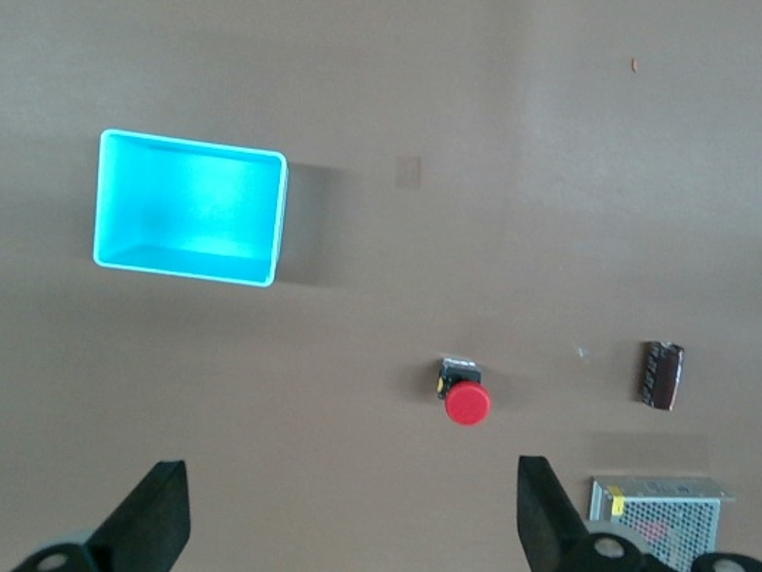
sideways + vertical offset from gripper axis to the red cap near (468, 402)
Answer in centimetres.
Right: 7.5 centimetres and down: 8.5 centimetres
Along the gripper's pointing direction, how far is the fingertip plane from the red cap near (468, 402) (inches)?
11.9 inches
